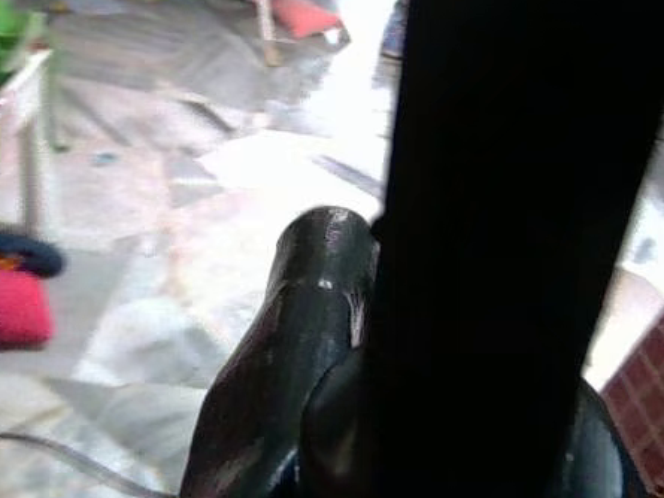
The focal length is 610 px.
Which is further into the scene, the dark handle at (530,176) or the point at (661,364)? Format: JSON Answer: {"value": "point at (661,364)"}
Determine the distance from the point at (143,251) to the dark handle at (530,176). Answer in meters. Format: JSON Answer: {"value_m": 1.263}
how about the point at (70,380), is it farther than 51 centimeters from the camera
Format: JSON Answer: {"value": true}
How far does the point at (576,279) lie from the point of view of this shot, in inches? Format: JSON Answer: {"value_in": 2.0}
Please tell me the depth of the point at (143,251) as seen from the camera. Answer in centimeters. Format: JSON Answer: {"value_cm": 124.6}
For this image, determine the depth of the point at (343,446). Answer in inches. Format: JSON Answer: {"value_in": 2.4}
